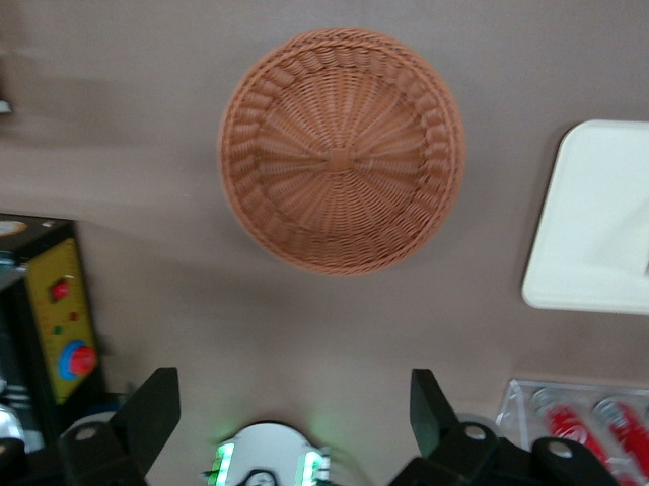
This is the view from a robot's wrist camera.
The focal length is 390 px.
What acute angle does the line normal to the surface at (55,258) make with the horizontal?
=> 3 degrees.
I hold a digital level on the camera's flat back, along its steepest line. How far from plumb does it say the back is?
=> 67 degrees.
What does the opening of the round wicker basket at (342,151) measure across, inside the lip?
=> 27 cm.
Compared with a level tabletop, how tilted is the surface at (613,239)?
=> 0 degrees.
